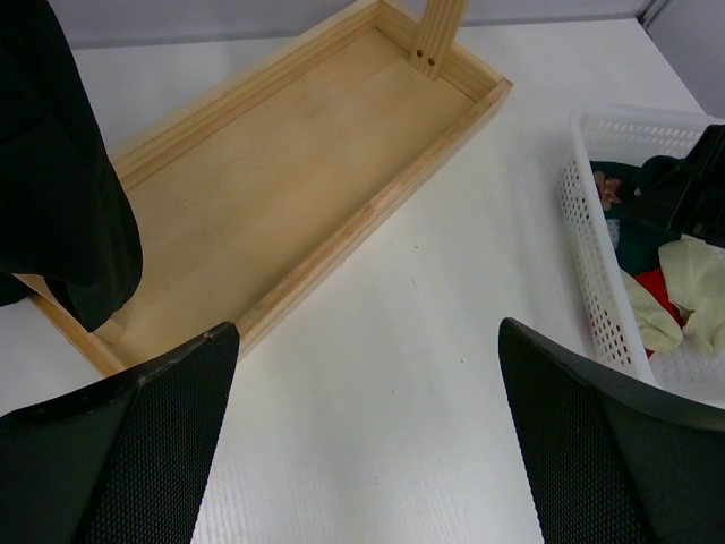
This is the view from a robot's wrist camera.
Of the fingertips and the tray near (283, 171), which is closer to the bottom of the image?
the fingertips

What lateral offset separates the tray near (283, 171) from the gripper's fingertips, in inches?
3.8 to the left

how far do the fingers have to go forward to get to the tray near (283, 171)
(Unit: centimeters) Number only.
34.1

